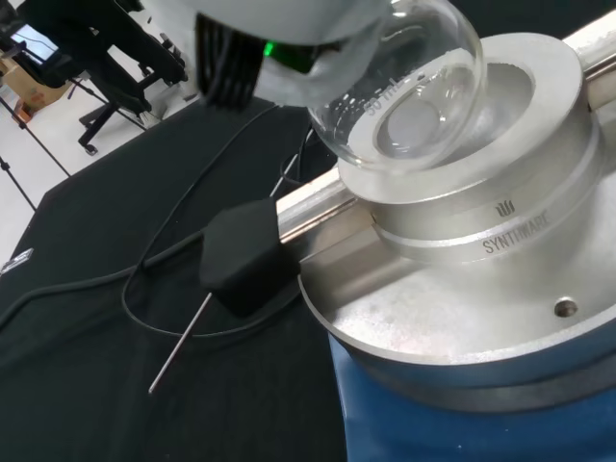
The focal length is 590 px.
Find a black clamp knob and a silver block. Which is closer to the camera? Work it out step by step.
Black clamp knob: pixel (245, 258), depth ~ 19.3 cm
Silver block: pixel (500, 221), depth ~ 16.3 cm
Comparison: 16.3 < 19.3
Answer: silver block
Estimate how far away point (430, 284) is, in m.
0.176
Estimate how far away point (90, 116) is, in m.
3.203
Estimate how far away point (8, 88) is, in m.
4.309
